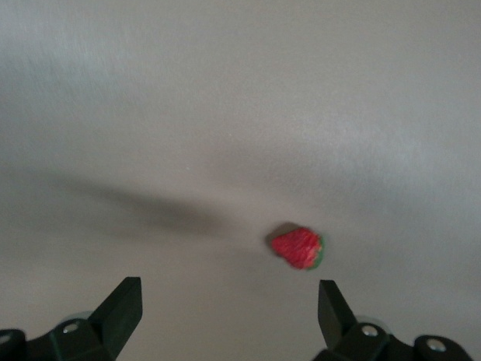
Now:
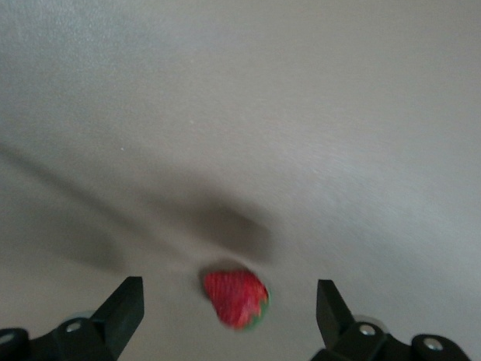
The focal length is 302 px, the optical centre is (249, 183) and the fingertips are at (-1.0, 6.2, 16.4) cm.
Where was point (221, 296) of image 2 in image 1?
[286, 249]
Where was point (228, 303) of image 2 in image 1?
[294, 252]
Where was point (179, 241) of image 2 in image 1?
[246, 215]
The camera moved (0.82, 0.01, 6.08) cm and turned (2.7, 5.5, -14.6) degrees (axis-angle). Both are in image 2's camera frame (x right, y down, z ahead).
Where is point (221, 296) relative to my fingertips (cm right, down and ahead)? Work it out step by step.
Match in image 1: (286, 249)
Lens distortion: small
Without the rotation = (286, 249) rotated by (-2.7, -5.5, 14.6) degrees = (238, 267)
Parallax in y = 267 - 296 = -29 px
Pixels from centre = 267 - 183 = 84 px
Depth = (focal length * move down - pixels from centre * move ahead) / parallax = (302 * 0.01 - 84 * 6.08) / (-29) = (3.02 - 510.72) / (-29) = -507.7 / (-29) = 17.5 cm
Right of the camera = (x - centre x) * depth / focal length = (221 - 249) * 17.5 / 302 = -1.6 cm
Down from the camera = (y - centre y) * depth / focal length = (296 - 183) * 17.5 / 302 = 6.5 cm
Offset = (right, down, depth) - fingertips = (-1.6, 6.5, 17.5) - (-1.0, 6.2, 16.4) = (-0.6, 0.3, 1.1) cm
If I closed now, would that point be between the fingertips? maybe
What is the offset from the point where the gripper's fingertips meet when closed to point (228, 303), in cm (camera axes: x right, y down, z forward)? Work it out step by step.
Match in image 1: (294, 252)
Lens distortion: small
Without the rotation = (294, 252) rotated by (-2.7, -5.5, 14.6) degrees = (245, 272)
Parallax in y = 272 - 303 = -31 px
Pixels from centre = 272 - 183 = 89 px
Depth = (focal length * move down - pixels from centre * move ahead) / parallax = (302 * 0.01 - 89 * 6.08) / (-31) = (3.02 - 541.12) / (-31) = -538.1 / (-31) = 17.4 cm
Right of the camera = (x - centre x) * depth / focal length = (228 - 249) * 17.4 / 302 = -1.2 cm
Down from the camera = (y - centre y) * depth / focal length = (303 - 183) * 17.4 / 302 = 6.9 cm
Offset = (right, down, depth) - fingertips = (-1.2, 6.9, 17.4) - (-1.0, 6.2, 16.4) = (-0.2, 0.7, 1.0) cm
If I closed now, would that point be between the fingertips? maybe
